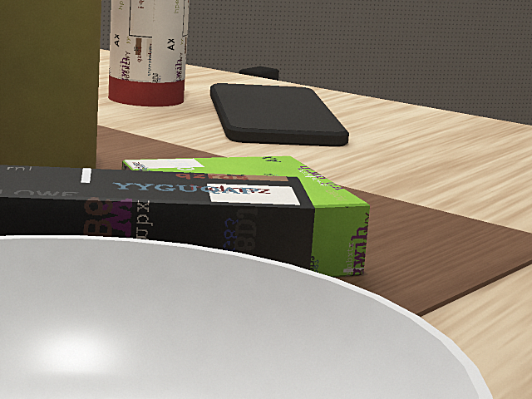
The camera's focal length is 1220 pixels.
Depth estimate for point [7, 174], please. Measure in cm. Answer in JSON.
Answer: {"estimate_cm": 39.3}
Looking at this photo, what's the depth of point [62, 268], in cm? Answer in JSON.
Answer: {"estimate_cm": 34.6}
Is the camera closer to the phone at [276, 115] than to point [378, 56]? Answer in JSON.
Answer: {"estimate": true}
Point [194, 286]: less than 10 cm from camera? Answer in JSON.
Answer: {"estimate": false}
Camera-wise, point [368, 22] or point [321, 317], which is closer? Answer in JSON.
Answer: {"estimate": "point [321, 317]"}
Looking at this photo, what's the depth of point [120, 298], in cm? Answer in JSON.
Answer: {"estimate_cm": 34.4}
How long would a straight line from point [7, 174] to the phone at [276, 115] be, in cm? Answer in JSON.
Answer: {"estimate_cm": 32.6}
